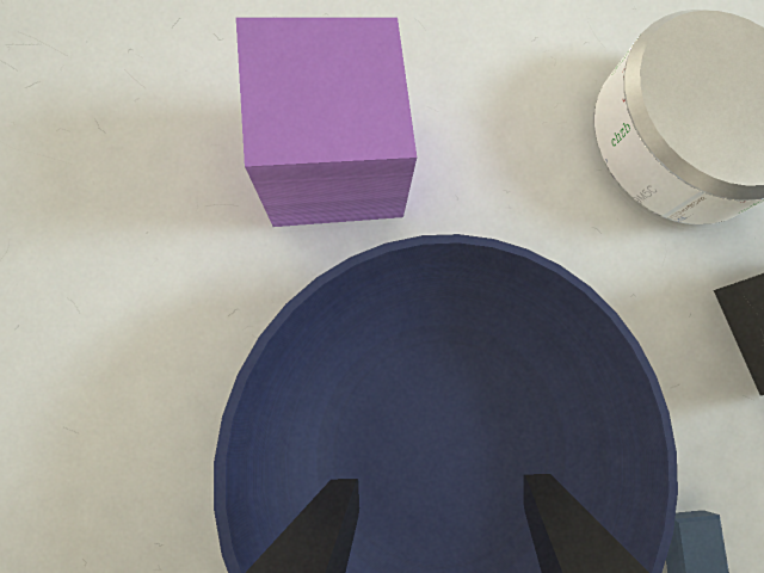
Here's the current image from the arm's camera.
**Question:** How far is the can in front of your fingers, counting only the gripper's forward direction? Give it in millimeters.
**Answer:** 94 millimetres.

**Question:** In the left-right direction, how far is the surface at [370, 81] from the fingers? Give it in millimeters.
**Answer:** Left: 21 millimetres.

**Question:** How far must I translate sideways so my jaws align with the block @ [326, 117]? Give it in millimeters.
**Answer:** Left: 34 millimetres.

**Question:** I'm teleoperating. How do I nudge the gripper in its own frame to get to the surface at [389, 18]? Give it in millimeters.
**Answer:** Left: 16 millimetres, up: 124 millimetres and forward: 69 millimetres.

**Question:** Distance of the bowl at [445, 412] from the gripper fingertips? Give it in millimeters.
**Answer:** 70 millimetres.

